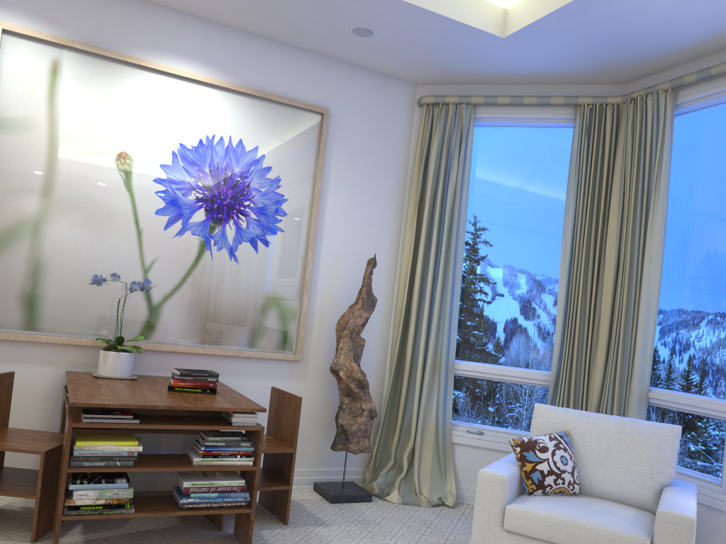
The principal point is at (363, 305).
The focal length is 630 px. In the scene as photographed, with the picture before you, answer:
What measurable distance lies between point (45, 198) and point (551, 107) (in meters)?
2.78

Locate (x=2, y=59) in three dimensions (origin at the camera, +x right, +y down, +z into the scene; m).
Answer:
(-1.67, -1.15, 2.91)

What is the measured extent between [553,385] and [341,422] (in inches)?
47.7

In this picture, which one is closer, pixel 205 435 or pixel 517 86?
pixel 205 435

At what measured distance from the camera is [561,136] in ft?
12.2

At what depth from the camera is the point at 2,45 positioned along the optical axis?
291cm

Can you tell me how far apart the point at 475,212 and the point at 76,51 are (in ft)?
7.63

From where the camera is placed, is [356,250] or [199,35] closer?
[199,35]

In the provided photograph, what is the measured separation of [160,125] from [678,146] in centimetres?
271

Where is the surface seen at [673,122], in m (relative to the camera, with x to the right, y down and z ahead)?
(1.60, -0.95, 3.23)

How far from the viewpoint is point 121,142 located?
3154 millimetres

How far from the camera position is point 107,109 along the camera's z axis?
3121 mm

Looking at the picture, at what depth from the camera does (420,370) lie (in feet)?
12.2

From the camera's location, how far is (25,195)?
2974mm

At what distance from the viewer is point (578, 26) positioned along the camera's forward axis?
9.74ft

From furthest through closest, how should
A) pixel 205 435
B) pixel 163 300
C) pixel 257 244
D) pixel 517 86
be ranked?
pixel 517 86 → pixel 257 244 → pixel 163 300 → pixel 205 435

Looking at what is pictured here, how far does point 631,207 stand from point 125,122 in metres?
2.67

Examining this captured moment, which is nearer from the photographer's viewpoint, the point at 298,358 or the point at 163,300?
the point at 163,300

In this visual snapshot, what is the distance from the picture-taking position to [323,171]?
3655 millimetres

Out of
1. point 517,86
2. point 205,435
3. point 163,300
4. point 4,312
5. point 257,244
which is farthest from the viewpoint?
point 517,86

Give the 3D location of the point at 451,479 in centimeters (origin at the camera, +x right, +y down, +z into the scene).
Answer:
(52, 102, 368)

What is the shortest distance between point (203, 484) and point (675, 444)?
6.50 feet

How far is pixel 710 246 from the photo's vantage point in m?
3.08
